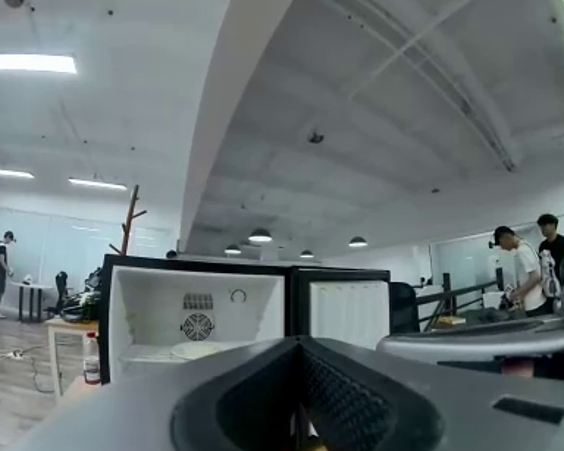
Query: How far is the point at (369, 60) from me, looking through this camera? Spell it out.
Result: two hundred five centimetres
Query: How far into the scene is the point at (382, 90), counting from the camera? Spell it out.
Result: two hundred forty-three centimetres
Query: I'm trying to figure out if the point at (146, 103) or the point at (376, 178) is closer to the camera. Which?
Result: the point at (146, 103)
